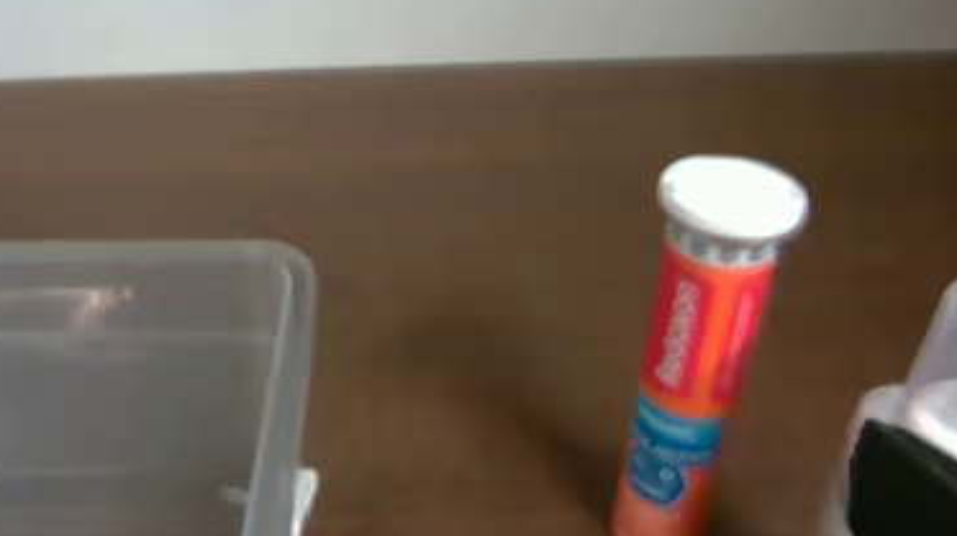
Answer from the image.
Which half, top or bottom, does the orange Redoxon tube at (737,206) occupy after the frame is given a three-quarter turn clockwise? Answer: Top.
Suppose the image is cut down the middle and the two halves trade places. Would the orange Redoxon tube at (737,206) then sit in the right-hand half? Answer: No.
